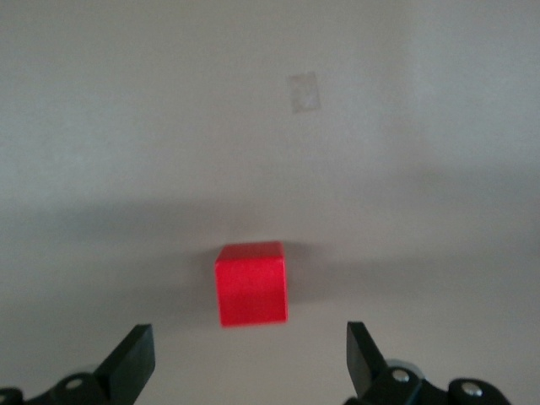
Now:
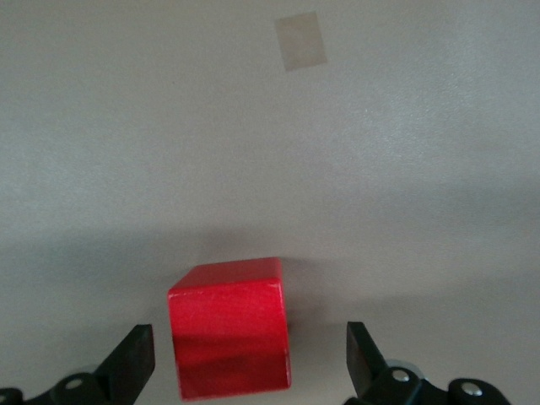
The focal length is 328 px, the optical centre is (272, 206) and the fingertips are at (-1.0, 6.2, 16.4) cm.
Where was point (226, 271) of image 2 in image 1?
[248, 249]
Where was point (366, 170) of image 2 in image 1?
[344, 185]
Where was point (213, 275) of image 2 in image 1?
[239, 252]
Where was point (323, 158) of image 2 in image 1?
[315, 174]
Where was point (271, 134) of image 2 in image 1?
[278, 156]
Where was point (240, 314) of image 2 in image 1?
[258, 277]
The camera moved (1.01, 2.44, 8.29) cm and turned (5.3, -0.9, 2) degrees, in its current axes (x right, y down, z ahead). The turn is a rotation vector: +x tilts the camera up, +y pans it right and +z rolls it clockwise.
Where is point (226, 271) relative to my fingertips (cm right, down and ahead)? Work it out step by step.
In image 1: (248, 249)
Lens distortion: small
With the camera's turn undone = (248, 249) rotated by (-5.3, 0.9, -2) degrees = (255, 281)
Disparity in x = 255 - 226 = 29 px
Pixels from centre = 255 - 272 = -17 px
Depth = (focal length × move right - pixels from centre × move ahead) / disparity = (328 × 1.01 - (-17) × 8.29) / 29 = (331.28 - (-140.93)) / 29 = 472.21 / 29 = 16.3 cm
Right of the camera = (x - centre x) × depth / focal length = (226 - 272) × 16.3 / 328 = -2.3 cm
Down from the camera = (y - centre y) × depth / focal length = (271 - 206) × 16.3 / 328 = 3.2 cm
From the fingertips = (right, down, depth) - fingertips = (-2.3, 3.2, 16.3) - (-1.0, 6.2, 16.4) = (-1.3, -3.0, -0.1) cm
Between the fingers? no
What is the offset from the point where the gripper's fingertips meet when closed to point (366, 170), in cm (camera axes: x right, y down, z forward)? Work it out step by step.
In image 1: (344, 185)
Lens distortion: small
With the camera's turn undone = (344, 185) rotated by (-5.3, 0.9, -2) degrees = (349, 213)
Disparity in y = 213 - 170 = 43 px
Pixels from centre = 213 - 206 = 7 px
Depth = (focal length × move down - pixels from centre × move ahead) / disparity = (328 × 2.44 - 7 × 8.29) / 43 = (800.32 - 58.03) / 43 = 742.29 / 43 = 17.3 cm
Right of the camera = (x - centre x) × depth / focal length = (366 - 272) × 17.3 / 328 = 5.0 cm
Down from the camera = (y - centre y) × depth / focal length = (170 - 206) × 17.3 / 328 = -1.9 cm
From the fingertips = (right, down, depth) - fingertips = (5.0, -1.9, 17.3) - (-1.0, 6.2, 16.4) = (6.0, -8.1, 0.9) cm
Between the fingers? no
